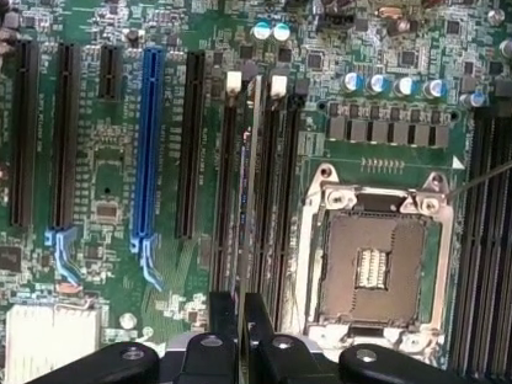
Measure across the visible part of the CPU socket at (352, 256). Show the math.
Real size ≈ 7.7 cm
Edges: (297, 251), (448, 267)
Size in pixels = √((448 - 297)² + (267 - 251)²) = 152 px
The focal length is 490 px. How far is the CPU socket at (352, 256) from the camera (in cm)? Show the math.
Distance from the camera = focal length × real size / size in pixels = 490 × 7.7 / 152 = 24.8 cm
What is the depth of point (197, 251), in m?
0.24
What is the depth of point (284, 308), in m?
0.24
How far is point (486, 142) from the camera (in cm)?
23.5
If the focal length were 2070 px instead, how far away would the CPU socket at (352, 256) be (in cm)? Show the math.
Distance from the camera = focal length × real size / size in pixels = 2070 × 7.7 / 152 = 104.9 cm
